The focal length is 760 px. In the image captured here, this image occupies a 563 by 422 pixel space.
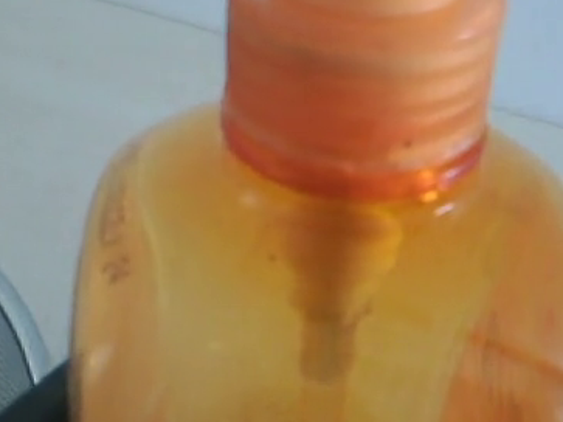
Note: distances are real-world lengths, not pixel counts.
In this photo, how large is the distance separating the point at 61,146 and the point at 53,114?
0.021 m

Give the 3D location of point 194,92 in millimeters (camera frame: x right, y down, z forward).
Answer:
(-46, -63, 414)

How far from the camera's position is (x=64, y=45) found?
0.415 meters

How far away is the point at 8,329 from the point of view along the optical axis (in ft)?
0.751

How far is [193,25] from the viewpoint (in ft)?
1.461

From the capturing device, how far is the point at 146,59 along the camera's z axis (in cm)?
42.2

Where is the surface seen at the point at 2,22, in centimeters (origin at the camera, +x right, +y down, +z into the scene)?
(-14.4, -9.8, 41.6)

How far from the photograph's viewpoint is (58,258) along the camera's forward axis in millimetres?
337

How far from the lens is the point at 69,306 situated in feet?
1.069

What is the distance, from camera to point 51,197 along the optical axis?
356mm

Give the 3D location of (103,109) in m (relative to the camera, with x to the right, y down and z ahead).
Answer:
(-0.089, -0.051, 0.394)

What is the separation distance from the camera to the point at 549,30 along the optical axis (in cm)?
40.2

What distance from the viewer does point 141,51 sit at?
42.5cm

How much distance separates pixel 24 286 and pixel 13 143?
3.07 inches
